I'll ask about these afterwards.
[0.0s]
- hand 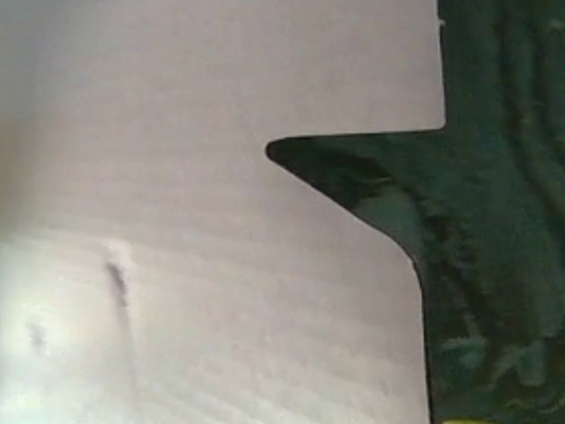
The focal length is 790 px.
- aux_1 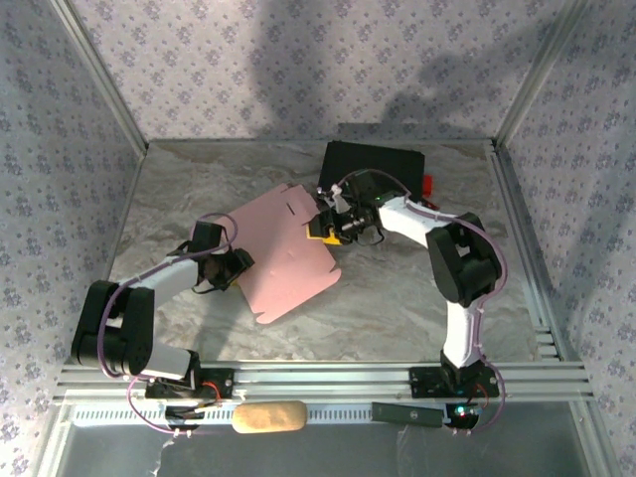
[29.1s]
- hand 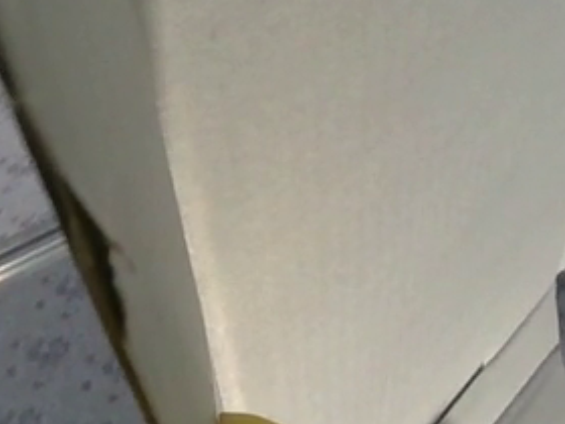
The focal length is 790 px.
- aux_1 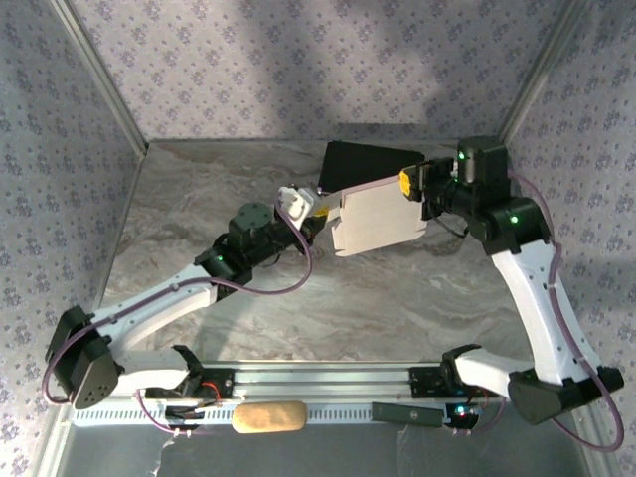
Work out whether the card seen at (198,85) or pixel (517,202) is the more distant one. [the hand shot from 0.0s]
The card seen at (198,85).
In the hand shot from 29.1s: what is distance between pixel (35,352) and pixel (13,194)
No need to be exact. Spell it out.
Eighteen centimetres.
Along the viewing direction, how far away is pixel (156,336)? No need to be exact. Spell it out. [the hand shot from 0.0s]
Twenty-three centimetres.
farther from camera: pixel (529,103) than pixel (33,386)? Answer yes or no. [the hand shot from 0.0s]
No.
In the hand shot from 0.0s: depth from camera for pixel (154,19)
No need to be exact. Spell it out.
Twenty-one centimetres.
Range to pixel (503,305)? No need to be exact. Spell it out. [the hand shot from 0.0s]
Fifteen centimetres.
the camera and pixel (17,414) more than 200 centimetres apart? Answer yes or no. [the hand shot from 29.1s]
No.
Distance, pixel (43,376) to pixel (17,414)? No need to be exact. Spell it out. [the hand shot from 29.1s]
Five centimetres.
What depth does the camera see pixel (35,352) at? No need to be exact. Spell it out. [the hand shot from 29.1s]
Eighty-nine centimetres.
